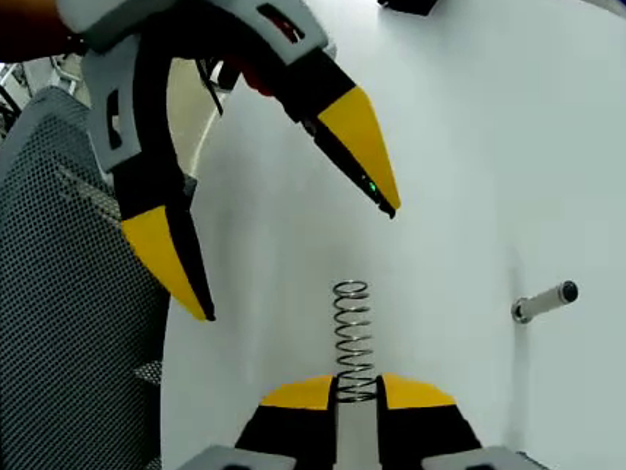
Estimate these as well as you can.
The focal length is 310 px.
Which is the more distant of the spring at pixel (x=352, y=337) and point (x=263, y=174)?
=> point (x=263, y=174)
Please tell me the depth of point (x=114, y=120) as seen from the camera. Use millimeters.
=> 102
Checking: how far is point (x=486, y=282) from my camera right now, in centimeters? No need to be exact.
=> 17
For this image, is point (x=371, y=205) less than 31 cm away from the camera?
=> yes
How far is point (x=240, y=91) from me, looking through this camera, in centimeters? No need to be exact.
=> 29
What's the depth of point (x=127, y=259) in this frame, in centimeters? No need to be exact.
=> 22
